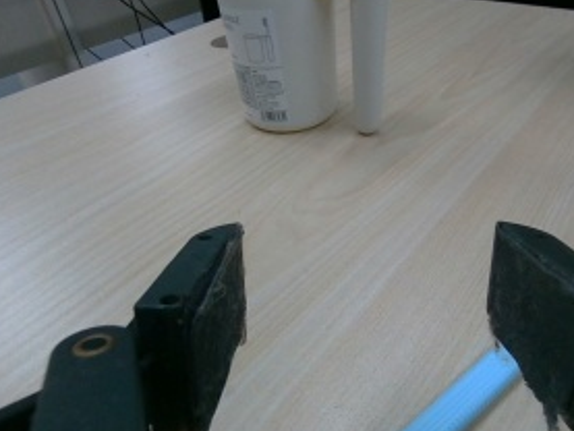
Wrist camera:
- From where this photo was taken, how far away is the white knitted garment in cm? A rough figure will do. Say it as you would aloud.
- Not visible.
- Find the white cup and give the pixel.
- (x=282, y=52)
